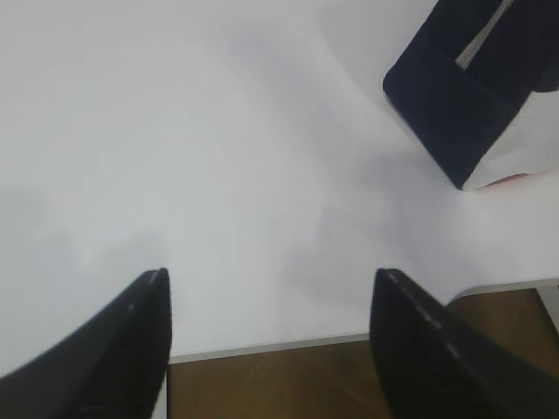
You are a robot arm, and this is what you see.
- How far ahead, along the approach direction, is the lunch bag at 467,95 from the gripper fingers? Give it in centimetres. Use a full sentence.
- The fingertips would draw even with the lunch bag at 467,95 after a forward move of 26.6 cm.
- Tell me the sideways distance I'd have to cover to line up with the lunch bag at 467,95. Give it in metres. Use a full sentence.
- With respect to the gripper tips, the lateral displacement of the lunch bag at 467,95 is 0.159 m to the right.
